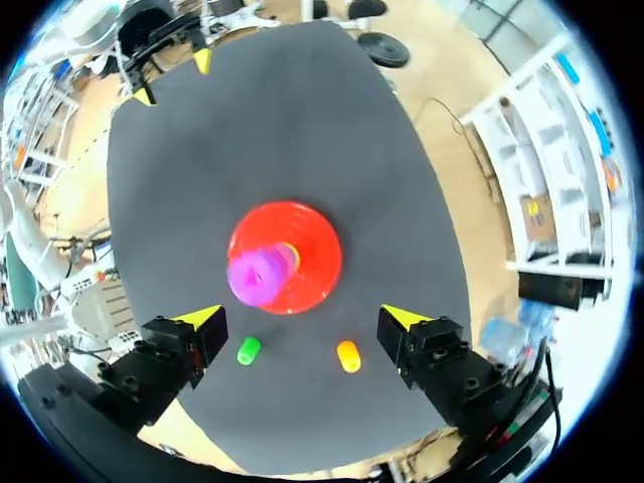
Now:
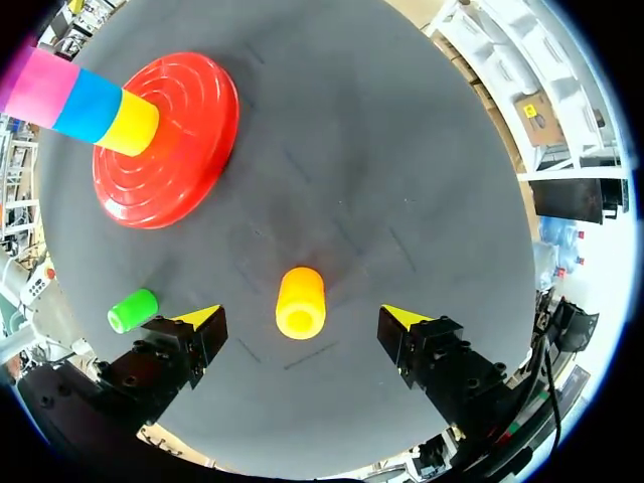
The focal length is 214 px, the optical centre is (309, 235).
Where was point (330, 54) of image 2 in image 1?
[396, 241]
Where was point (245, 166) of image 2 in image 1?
[341, 298]
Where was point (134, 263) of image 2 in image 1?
[253, 324]
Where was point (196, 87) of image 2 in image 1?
[328, 251]
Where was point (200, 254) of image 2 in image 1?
[306, 331]
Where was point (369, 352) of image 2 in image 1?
[369, 384]
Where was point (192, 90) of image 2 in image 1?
[325, 252]
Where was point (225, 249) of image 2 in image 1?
[321, 331]
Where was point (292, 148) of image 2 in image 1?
[364, 295]
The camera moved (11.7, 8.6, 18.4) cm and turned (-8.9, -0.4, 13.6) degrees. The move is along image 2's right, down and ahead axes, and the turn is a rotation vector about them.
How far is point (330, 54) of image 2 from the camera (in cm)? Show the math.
Match in image 1: (396, 241)
Lens distortion: too large to triangulate
Depth by eye ≈ 13.7 cm
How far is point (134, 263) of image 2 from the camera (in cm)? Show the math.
Match in image 1: (253, 324)
Lens distortion: too large to triangulate
Depth by eye ≈ 15.9 cm
